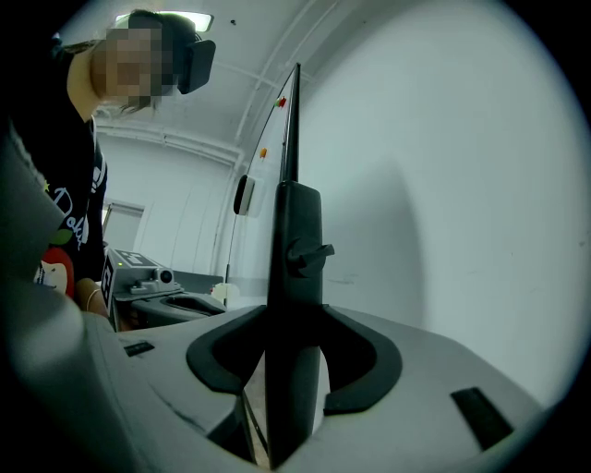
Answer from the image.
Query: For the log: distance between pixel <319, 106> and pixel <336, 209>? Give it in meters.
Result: 0.90
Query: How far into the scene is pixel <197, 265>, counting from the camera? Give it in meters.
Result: 1.50
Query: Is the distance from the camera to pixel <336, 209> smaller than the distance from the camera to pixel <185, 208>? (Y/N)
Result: Y.
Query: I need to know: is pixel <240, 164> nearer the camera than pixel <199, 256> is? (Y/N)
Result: N.
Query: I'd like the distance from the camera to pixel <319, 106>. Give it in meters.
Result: 0.81
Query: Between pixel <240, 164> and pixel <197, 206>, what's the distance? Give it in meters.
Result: 0.83
